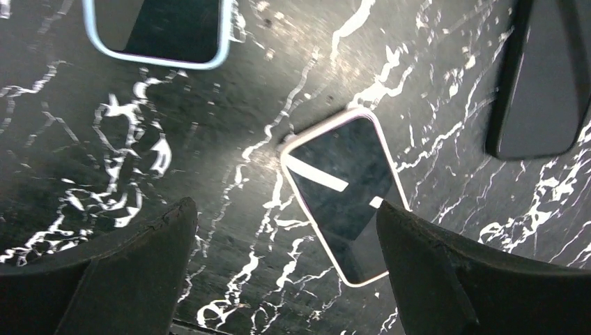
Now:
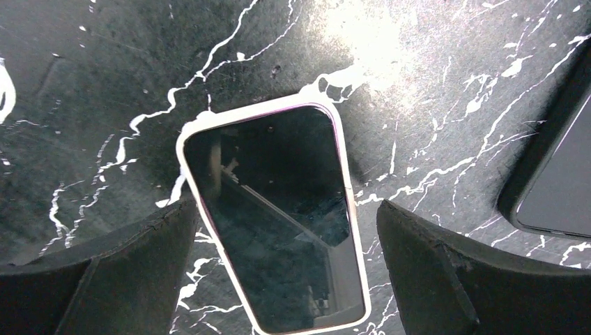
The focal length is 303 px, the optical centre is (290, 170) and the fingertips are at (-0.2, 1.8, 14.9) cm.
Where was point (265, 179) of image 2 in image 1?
[338, 167]
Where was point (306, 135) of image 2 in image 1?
[359, 134]
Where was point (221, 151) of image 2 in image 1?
[308, 157]
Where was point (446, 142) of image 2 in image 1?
[442, 117]
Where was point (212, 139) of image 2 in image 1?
[300, 152]
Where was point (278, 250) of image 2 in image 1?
[352, 216]
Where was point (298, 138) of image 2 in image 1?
[353, 137]
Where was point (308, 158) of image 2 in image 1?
[362, 149]
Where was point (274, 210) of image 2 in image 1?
[346, 188]
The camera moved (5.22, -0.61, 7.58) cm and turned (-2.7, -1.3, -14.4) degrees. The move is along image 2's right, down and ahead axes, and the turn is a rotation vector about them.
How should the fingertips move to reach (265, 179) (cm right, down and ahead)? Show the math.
In image 1: (338, 167)
Lens distortion: small
Without the rotation = (338, 167) rotated by (2.7, 1.3, 14.4) degrees = (346, 166)
Shift in x = 346 − 265 = 81 px
Pixels from centre = 346 − 290 = 56 px
Depth = (focal length × move right − pixels from centre × move ahead) ÷ shift = (303 × 5.22 − 56 × 7.58) ÷ 81 = (1581.66 − 424.48) ÷ 81 = 1157.18 ÷ 81 = 14.3 cm
Right of the camera = (x − centre x) × depth ÷ focal length = (265 − 290) × 14.3 ÷ 303 = -1.2 cm
Down from the camera = (y − centre y) × depth ÷ focal length = (179 − 170) × 14.3 ÷ 303 = 0.4 cm
From the fingertips = (right, down, depth) − fingertips = (-1.2, 0.4, 14.3) − (-0.2, 1.8, 14.9) = (-1.0, -1.4, -0.6) cm
Between the fingers? maybe
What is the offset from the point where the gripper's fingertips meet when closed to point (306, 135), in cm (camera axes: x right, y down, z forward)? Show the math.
In image 1: (359, 134)
Lens distortion: small
Without the rotation = (359, 134) rotated by (2.7, 1.3, 14.4) degrees = (375, 139)
Shift in x = 375 − 306 = 69 px
Pixels from centre = 375 − 290 = 85 px
Depth = (focal length × move right − pixels from centre × move ahead) ÷ shift = (303 × 5.22 − 85 × 7.58) ÷ 69 = (1581.66 − 644.3) ÷ 69 = 937.36 ÷ 69 = 13.6 cm
Right of the camera = (x − centre x) × depth ÷ focal length = (306 − 290) × 13.6 ÷ 303 = 0.7 cm
Down from the camera = (y − centre y) × depth ÷ focal length = (135 − 170) × 13.6 ÷ 303 = -1.6 cm
From the fingertips = (right, down, depth) − fingertips = (0.7, -1.6, 13.6) − (-0.2, 1.8, 14.9) = (0.9, -3.4, -1.3) cm
Between the fingers? no
